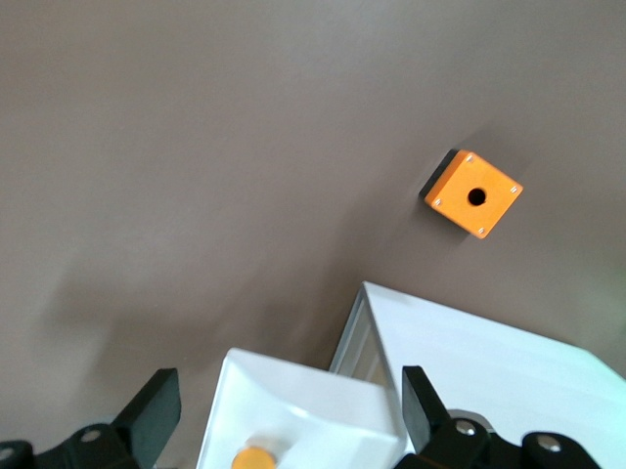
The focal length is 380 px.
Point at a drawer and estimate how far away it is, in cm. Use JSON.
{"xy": [293, 391], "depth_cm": 30.4}
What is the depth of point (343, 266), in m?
0.522
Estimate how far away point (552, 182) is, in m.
0.484
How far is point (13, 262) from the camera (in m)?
0.527
